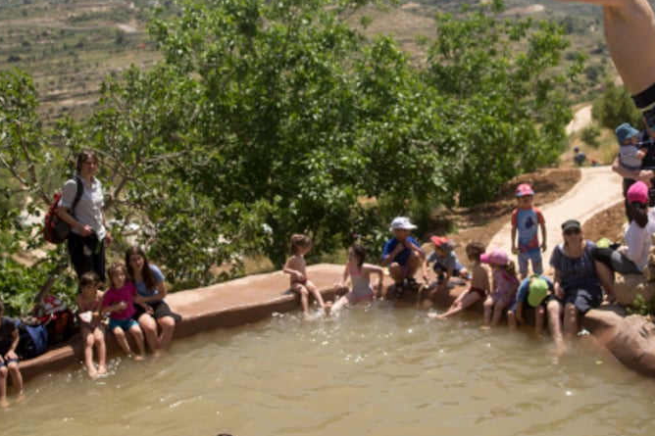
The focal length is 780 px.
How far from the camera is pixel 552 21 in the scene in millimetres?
20123

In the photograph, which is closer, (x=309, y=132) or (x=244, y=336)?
(x=244, y=336)

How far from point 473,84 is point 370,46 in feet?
16.1

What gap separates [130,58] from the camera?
197 ft

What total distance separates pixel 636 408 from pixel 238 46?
1011 centimetres

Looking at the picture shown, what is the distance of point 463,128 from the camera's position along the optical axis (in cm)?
1450

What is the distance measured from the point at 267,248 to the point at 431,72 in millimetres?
7830

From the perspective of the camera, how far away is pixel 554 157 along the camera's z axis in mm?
20749

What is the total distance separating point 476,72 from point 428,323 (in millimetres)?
11506

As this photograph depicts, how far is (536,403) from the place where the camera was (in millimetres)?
6266

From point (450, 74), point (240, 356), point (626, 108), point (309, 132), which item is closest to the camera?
point (240, 356)

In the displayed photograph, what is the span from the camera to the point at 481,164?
17572 millimetres

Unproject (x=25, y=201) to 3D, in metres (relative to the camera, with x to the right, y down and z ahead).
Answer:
(-7.43, -0.44, 19.58)

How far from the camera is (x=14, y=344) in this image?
753 centimetres

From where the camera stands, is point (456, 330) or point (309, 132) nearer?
point (456, 330)

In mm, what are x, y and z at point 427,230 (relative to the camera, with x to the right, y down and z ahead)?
(1950, 240, 15238)

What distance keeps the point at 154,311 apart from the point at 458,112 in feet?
28.3

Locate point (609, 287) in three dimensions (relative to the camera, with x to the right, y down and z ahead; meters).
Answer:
(2.74, 0.67, 7.57)

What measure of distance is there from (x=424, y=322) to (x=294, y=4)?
8380 mm

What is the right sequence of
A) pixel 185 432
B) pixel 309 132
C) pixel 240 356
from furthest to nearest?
pixel 309 132 > pixel 240 356 > pixel 185 432

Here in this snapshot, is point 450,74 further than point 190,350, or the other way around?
point 450,74

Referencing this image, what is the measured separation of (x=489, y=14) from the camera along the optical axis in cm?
1959

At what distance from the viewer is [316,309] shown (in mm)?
9258
